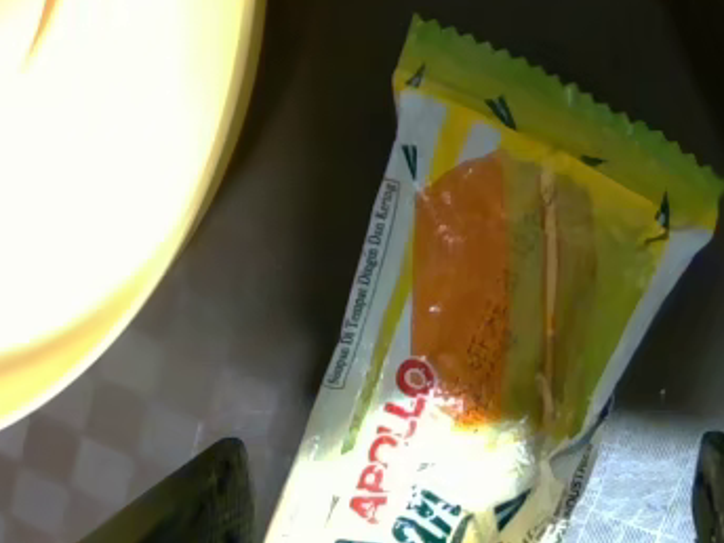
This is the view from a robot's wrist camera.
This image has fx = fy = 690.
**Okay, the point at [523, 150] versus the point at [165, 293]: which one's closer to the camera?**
point at [523, 150]

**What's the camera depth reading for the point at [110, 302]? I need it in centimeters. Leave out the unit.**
13.7

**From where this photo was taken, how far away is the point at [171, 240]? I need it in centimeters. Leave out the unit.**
11.6

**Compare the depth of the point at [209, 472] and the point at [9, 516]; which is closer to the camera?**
point at [209, 472]

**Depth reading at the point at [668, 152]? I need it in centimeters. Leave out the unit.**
10.1

